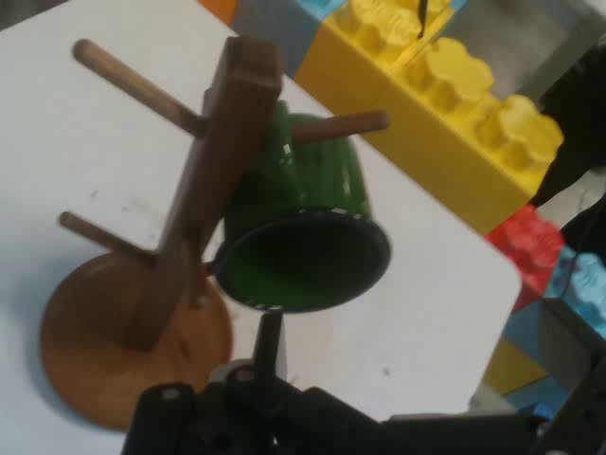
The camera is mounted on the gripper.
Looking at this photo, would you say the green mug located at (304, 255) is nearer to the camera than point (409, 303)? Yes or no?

yes

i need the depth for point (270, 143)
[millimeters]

About 256 mm.

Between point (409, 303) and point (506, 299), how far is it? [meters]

0.132 m

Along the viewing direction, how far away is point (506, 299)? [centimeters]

The camera is 65.2 cm from point (506, 299).

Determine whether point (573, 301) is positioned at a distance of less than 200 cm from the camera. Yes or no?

yes

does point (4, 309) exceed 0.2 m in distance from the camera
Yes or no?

yes

